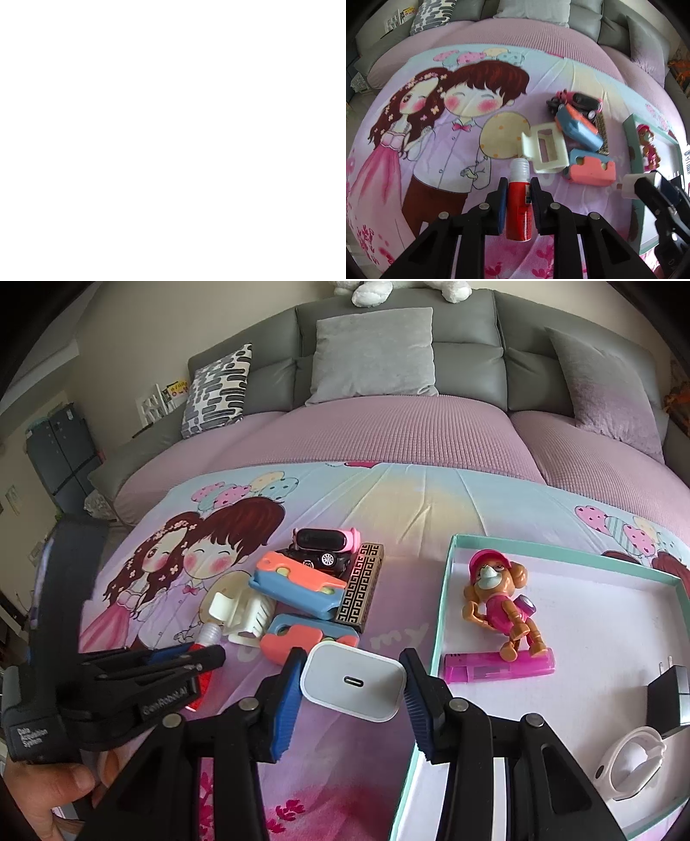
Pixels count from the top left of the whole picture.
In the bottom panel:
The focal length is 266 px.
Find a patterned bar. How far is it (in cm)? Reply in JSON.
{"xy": [360, 589], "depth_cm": 20.6}
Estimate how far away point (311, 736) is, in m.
0.153
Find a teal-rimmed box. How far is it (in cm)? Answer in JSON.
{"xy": [442, 608], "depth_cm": 16.0}
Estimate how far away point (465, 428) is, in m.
0.422
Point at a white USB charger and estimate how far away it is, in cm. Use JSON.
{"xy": [351, 682], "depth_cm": 10.5}
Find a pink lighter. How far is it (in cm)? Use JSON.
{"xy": [500, 665], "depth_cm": 14.3}
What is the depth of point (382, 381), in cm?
59.1
